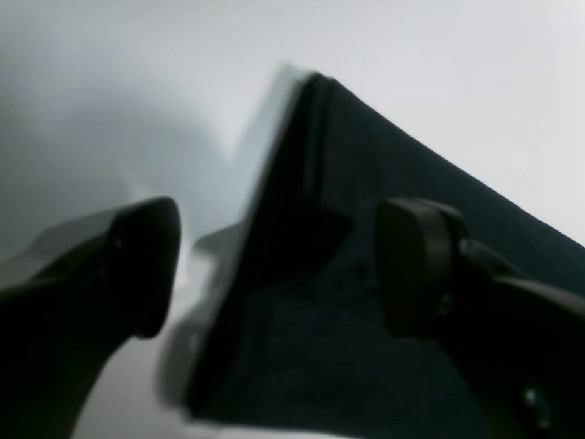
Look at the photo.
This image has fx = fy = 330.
<question>Depth reading at the spot at pixel (393, 127) in centimetres?</question>
<answer>19</answer>
<question>Less than 22 centimeters from the camera: is that where the spot at pixel (304, 53) is?</question>
<answer>Yes.</answer>
<question>Can you measure the spot at pixel (304, 53) to the spot at pixel (119, 17) in centimetres?</question>
<answer>9</answer>
<question>Depth estimate for the spot at pixel (92, 30), please. In centimetres, please.</question>
<answer>13</answer>
<question>Estimate how far from the lens the spot at pixel (119, 17) is. In centimetres, please.</question>
<answer>13</answer>
